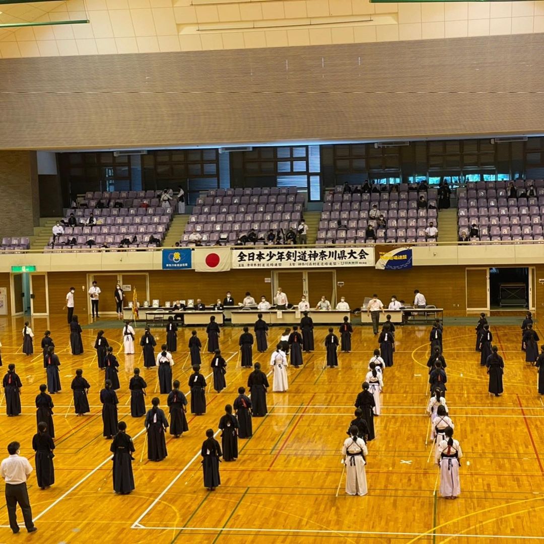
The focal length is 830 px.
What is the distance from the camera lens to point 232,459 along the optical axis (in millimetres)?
15773

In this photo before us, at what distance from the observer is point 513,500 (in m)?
13.3

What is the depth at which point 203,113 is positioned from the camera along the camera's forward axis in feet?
121

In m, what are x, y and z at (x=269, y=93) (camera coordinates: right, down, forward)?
(-0.12, -7.77, 36.19)

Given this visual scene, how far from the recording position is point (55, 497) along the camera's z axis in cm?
1412

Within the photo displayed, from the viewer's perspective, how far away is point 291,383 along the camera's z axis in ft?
75.2

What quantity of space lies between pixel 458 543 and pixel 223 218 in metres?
29.3

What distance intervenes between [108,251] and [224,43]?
10.6 meters

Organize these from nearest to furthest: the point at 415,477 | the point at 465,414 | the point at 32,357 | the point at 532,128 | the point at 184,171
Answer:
the point at 415,477 < the point at 465,414 < the point at 32,357 < the point at 532,128 < the point at 184,171

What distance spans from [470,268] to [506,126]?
6.17m

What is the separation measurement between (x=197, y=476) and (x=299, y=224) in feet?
81.4

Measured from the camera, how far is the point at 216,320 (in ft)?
111

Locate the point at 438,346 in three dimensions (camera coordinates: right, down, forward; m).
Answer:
(4.69, 2.10, 23.27)

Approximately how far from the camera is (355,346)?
94.0 feet

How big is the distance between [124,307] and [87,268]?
2.46 meters

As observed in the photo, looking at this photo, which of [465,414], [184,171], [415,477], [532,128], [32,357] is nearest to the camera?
[415,477]

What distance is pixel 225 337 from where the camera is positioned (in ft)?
103

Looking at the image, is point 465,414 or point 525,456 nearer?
point 525,456

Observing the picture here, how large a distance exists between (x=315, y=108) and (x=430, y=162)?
948 centimetres

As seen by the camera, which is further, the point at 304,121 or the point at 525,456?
the point at 304,121

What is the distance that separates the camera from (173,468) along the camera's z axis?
15477 millimetres

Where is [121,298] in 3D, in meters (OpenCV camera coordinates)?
(-6.74, 1.19, 37.16)

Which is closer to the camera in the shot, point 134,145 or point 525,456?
point 525,456
